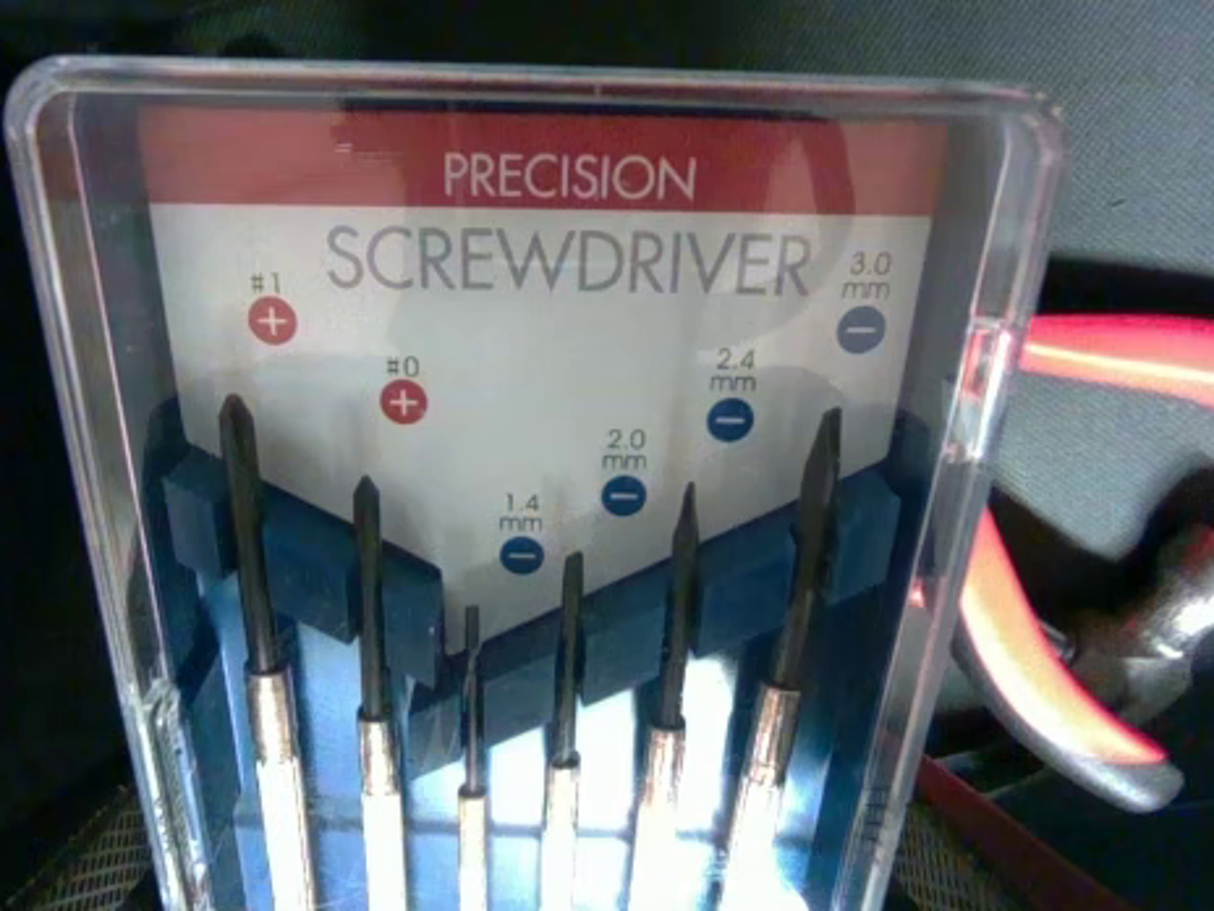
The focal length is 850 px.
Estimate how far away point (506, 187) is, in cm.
6.7
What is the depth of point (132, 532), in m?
0.071
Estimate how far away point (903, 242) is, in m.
0.069
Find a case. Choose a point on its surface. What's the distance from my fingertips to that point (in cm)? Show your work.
Where the fingertips would meet: at (526, 774), depth ≈ 9.5 cm
Case: at (542, 286), depth ≈ 7.0 cm
Ahead = object depth - fingertip depth = 7.0 - 9.5 = -2.5 cm
Right of the fingertips ≈ 0.2 cm
Down from the fingertips ≈ -4.9 cm
Distance = √(ahead² + right² + down²) = √((-2.5)² + 0.2² + (-4.9)²) = 5.5 cm
